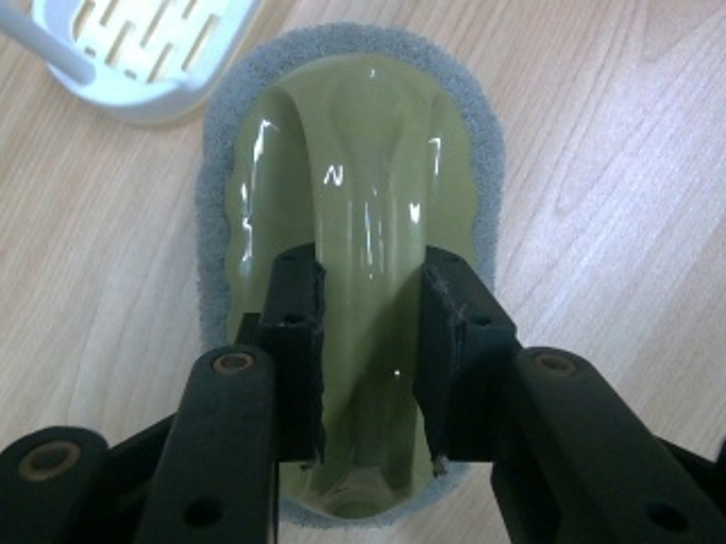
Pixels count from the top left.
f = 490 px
Prompt: camera to pixel (214, 406) distance pls
I need it in millimetres.
Response: About 63 millimeters.

Prompt: If I'm looking through this camera, how far away is pixel (518, 91) in millimetres?
Response: About 174 millimeters.

Prompt: For pixel (205, 402) and pixel (600, 245), which is farther from the camera?
Response: Pixel (600, 245).

Prompt: Find the depth of pixel (130, 368). I need it in millimetres.
Response: About 180 millimeters.

